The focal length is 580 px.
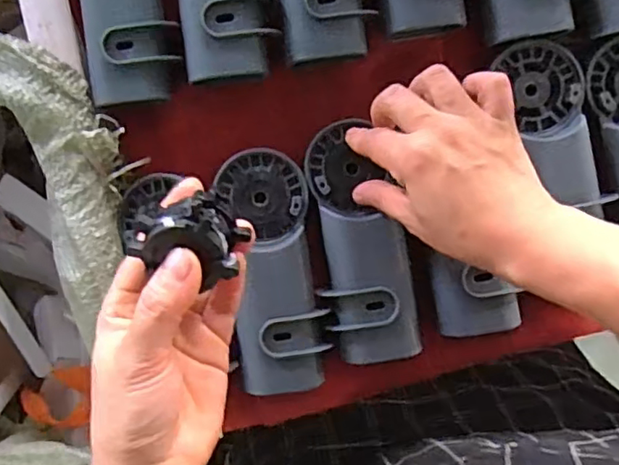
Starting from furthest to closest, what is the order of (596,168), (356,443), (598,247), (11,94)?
(356,443) > (596,168) > (11,94) > (598,247)

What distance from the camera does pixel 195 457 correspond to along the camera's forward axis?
283mm

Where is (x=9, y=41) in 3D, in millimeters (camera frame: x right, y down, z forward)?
(-207, -132, 378)

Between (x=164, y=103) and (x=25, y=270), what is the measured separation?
0.31 m

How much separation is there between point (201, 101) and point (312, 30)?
0.09m

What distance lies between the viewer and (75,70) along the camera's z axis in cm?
38.4

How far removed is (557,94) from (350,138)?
148 millimetres

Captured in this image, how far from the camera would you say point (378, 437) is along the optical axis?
0.48 metres

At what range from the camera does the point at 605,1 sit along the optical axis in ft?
1.29

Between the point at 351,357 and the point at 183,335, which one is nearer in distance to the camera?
the point at 183,335

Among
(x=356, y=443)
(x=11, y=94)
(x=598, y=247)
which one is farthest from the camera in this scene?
(x=356, y=443)

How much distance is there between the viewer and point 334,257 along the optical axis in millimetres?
401

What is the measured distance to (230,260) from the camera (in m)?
0.27

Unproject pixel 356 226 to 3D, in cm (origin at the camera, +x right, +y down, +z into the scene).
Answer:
(3.0, -0.4, 39.5)

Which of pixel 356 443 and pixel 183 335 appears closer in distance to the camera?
pixel 183 335

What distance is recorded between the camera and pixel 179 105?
393 mm

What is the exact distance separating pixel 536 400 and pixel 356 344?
7.71 inches

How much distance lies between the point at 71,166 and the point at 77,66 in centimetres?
7.0

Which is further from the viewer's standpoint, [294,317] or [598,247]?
[294,317]

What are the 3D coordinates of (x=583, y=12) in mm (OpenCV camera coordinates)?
(182, -148, 401)

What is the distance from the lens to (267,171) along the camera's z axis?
0.40 meters

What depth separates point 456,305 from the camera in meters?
0.40

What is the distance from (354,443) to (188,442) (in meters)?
0.23
